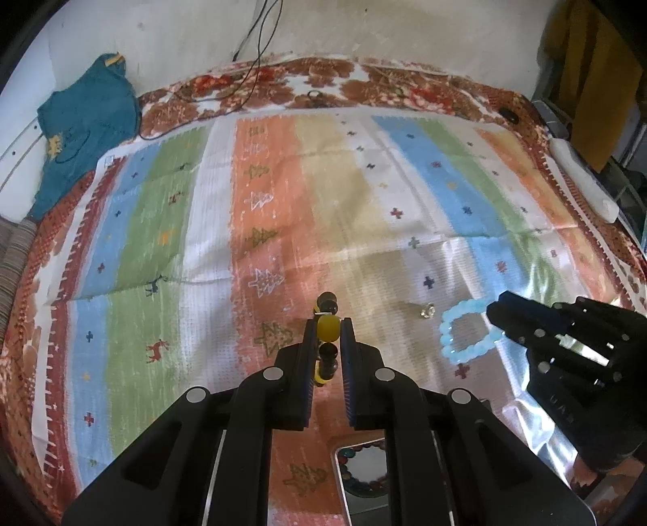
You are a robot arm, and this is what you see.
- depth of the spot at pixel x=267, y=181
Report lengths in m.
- 0.365 m
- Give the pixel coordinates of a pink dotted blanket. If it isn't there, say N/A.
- N/A
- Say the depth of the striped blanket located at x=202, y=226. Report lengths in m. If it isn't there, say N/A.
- 0.312 m
